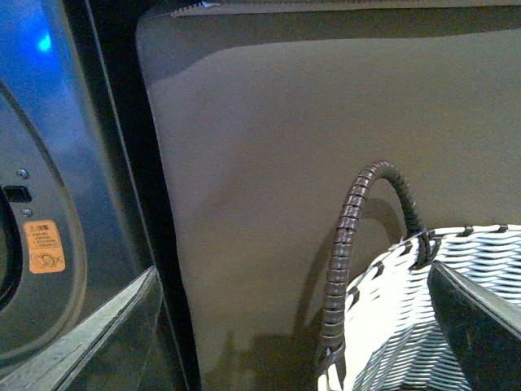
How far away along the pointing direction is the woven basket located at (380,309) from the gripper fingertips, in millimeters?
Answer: 99
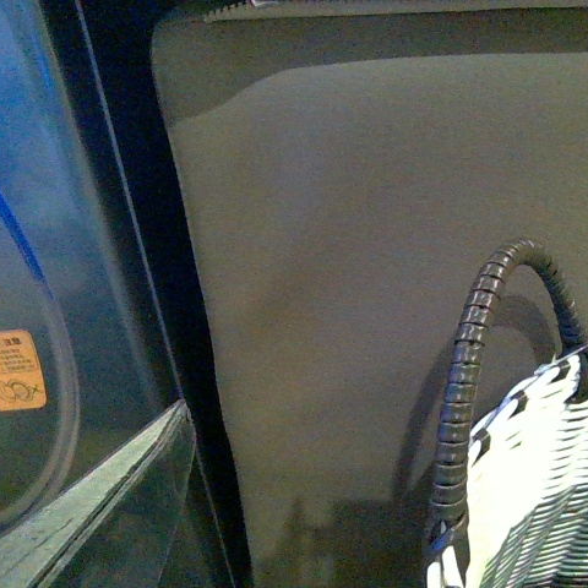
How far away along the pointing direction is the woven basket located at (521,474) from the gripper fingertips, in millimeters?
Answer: 100
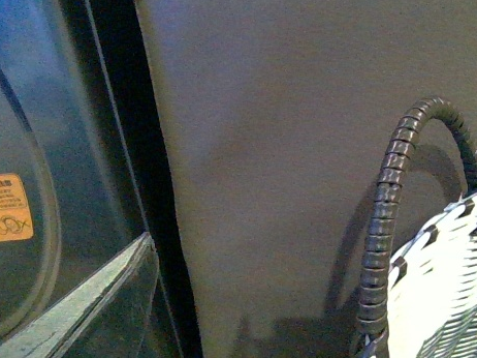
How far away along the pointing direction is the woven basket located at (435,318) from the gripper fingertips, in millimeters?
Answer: 108
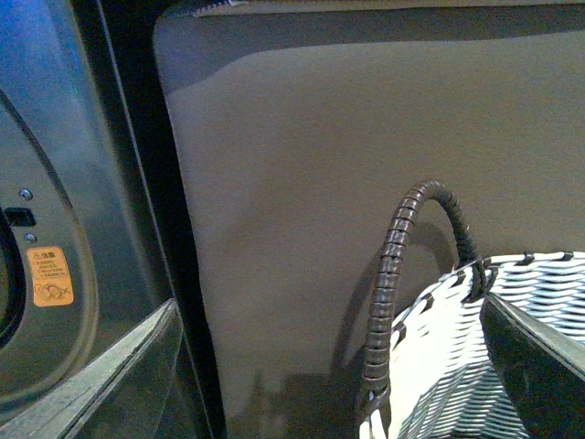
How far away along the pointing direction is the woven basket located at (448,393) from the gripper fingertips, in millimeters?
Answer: 145
